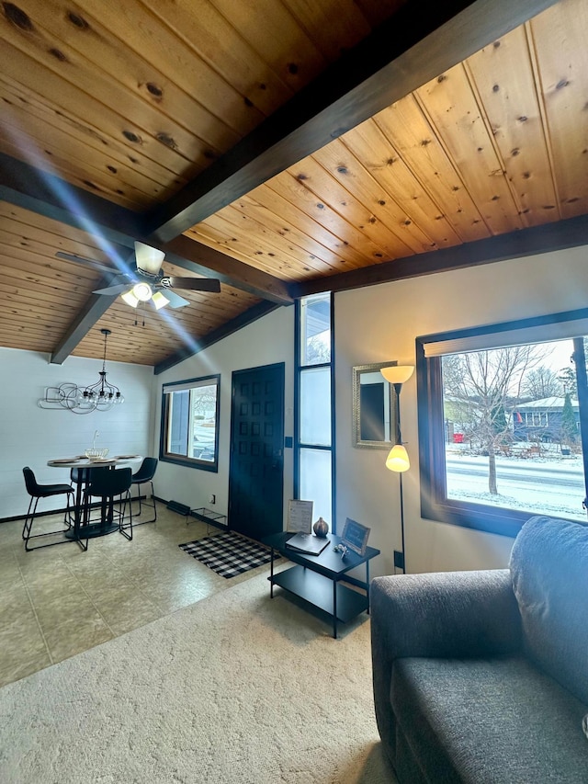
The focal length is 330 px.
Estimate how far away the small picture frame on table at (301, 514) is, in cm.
275.8
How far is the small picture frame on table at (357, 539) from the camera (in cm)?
243.0
